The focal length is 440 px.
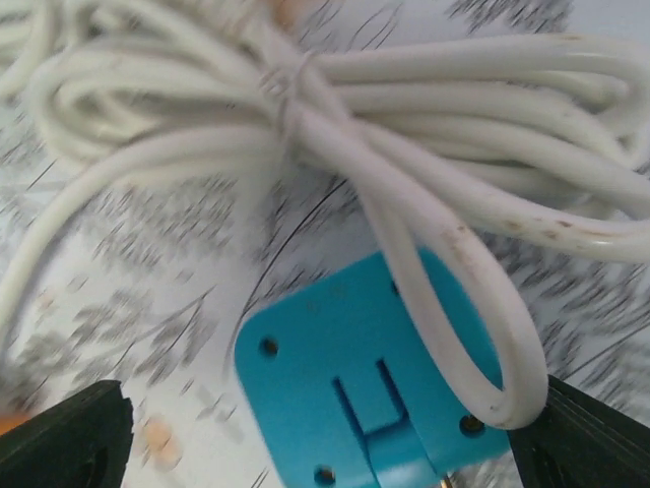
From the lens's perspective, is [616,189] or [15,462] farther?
[616,189]

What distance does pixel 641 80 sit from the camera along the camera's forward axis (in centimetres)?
9.8

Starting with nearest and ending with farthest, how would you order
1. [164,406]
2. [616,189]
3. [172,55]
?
[616,189]
[172,55]
[164,406]

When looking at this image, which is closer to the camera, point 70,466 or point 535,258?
point 70,466

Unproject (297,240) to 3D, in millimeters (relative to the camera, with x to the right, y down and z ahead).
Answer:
(-9, -1, 132)

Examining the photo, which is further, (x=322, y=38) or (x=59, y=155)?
(x=59, y=155)

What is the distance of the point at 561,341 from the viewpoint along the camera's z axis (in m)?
0.109

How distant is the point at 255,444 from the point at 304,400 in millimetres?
39

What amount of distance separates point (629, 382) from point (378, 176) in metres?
0.079

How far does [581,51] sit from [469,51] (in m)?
0.024

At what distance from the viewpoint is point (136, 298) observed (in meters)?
0.150

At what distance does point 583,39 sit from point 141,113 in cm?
12.4

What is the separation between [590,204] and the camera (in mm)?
105

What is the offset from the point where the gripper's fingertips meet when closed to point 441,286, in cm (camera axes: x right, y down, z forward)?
(2.6, -2.5, 0.3)

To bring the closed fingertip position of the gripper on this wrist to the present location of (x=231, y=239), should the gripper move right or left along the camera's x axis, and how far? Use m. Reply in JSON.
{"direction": "left", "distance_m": 0.030}

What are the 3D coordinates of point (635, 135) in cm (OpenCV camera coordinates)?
(7.4, -2.6, 10.5)

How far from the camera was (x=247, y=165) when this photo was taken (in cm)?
13.8

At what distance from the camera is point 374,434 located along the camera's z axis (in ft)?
0.343

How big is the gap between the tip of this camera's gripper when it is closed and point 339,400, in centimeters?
1.1

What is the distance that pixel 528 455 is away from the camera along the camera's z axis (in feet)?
0.300

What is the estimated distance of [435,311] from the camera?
0.095 metres

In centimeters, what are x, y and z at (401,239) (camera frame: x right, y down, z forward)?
(1.7, -0.1, 9.9)

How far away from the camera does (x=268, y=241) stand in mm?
135

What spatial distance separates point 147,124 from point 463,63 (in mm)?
96

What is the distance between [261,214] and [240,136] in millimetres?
24

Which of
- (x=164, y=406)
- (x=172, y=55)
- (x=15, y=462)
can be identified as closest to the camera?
(x=15, y=462)

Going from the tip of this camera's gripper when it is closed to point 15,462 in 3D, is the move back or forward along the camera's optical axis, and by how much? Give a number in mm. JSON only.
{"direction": "back", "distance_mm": 33}
